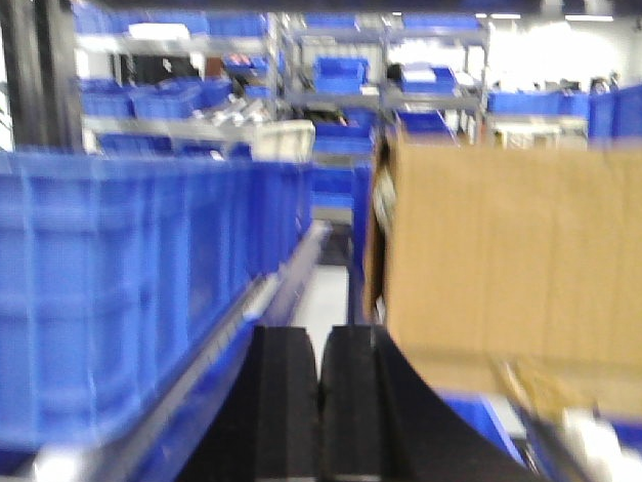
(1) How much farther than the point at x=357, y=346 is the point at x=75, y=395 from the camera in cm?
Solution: 18.8cm.
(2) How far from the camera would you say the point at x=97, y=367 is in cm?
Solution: 29.9cm.
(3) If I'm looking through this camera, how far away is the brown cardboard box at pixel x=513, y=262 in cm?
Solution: 36.2cm.
